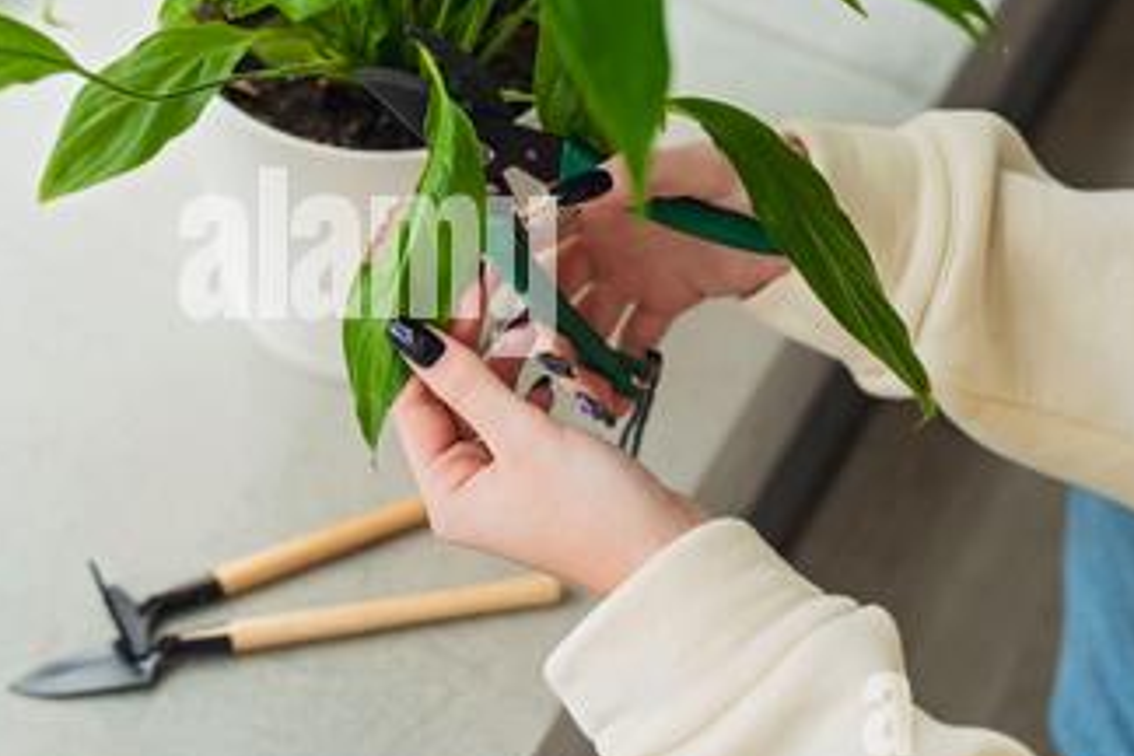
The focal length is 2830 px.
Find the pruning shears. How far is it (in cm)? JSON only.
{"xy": [547, 176], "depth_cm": 111.9}
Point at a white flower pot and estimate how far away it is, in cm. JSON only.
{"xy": [274, 229], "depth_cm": 121.9}
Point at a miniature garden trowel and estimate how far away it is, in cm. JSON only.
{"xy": [281, 638], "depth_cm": 123.2}
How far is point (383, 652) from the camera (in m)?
1.244
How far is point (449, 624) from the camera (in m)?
1.255
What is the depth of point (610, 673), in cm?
110.4
